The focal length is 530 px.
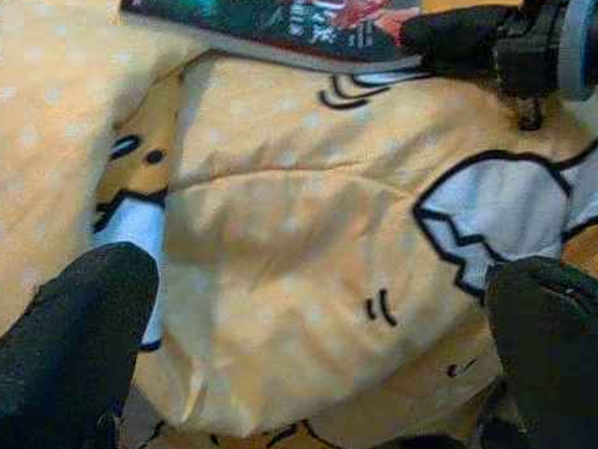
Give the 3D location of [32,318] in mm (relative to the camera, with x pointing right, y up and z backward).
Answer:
(-36, -13, -69)

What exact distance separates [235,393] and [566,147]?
0.883ft

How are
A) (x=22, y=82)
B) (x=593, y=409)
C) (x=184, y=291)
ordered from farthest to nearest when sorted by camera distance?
1. (x=184, y=291)
2. (x=22, y=82)
3. (x=593, y=409)

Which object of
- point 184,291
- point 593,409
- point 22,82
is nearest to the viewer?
point 593,409

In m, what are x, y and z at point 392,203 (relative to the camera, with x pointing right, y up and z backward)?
(0.059, 0.013, -0.337)

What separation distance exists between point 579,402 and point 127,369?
69mm

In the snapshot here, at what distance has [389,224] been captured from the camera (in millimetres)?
338

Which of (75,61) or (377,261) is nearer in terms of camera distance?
(75,61)

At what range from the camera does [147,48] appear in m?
0.300

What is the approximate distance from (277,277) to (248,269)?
0.77 inches

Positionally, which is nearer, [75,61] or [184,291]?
[75,61]

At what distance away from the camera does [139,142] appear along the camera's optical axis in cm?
29.6

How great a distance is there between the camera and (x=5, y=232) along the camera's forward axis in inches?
10.76

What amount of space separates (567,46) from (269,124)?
169mm

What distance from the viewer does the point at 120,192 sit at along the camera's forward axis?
289 millimetres

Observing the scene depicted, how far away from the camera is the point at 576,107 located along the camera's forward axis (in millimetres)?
348

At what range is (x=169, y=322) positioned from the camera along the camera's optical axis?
1.047 ft

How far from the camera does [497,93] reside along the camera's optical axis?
0.348 m

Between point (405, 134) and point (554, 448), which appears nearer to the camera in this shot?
point (554, 448)

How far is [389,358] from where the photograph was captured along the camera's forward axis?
0.357 m

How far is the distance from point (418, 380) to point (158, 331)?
226 millimetres

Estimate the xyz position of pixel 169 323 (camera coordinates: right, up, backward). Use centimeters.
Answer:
(-8.0, -6.1, -31.9)

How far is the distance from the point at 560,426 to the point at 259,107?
0.921 feet
